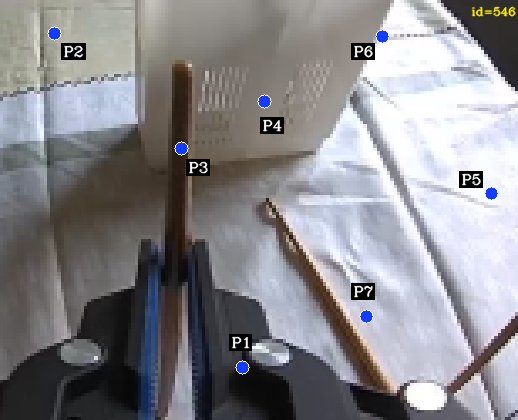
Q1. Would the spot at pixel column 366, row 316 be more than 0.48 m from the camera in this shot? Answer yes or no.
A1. no

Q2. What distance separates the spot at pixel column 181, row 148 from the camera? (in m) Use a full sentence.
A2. The distance between the camera and the spot at pixel column 181, row 148 comes out to 0.116 m.

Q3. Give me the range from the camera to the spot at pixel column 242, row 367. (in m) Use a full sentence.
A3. The camera sees the spot at pixel column 242, row 367 at a depth of 0.085 m.

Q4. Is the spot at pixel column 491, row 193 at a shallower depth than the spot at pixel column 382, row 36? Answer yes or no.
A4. yes

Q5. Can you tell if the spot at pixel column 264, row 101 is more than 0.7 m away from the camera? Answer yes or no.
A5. no

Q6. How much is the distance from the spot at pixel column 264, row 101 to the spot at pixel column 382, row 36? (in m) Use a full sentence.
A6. A string stretched from the spot at pixel column 264, row 101 to the spot at pixel column 382, row 36 would measure 0.237 m.

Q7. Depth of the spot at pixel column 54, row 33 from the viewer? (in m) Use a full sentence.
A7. Along the camera's viewing axis, the spot at pixel column 54, row 33 is 0.383 m out.

